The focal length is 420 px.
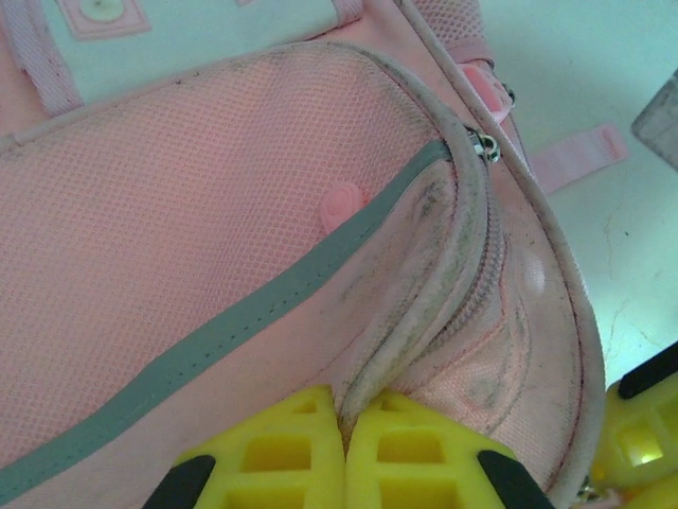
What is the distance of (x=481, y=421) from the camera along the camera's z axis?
0.09 meters

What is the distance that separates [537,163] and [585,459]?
19.7 centimetres

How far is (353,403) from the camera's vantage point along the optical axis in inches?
3.11

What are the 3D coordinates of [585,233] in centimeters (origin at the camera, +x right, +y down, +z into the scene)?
(14.8, -1.2, 24.8)

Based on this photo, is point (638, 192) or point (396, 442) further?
point (638, 192)

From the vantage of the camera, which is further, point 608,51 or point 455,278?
point 608,51

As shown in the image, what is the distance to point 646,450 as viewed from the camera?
103 millimetres

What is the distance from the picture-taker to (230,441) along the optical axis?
6.8 centimetres

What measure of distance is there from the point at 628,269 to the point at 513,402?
202mm

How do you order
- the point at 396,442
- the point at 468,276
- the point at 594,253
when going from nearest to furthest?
the point at 396,442
the point at 468,276
the point at 594,253

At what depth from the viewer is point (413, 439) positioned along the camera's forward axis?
0.07 meters

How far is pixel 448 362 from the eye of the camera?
91 millimetres

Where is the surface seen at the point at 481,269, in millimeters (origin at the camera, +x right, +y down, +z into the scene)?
(33, 4, 97)

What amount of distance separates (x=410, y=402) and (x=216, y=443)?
1.45 inches

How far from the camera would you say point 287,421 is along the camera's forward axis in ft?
0.24

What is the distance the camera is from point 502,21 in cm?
27.8

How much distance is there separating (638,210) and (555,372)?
0.697ft

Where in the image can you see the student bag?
(190, 233)
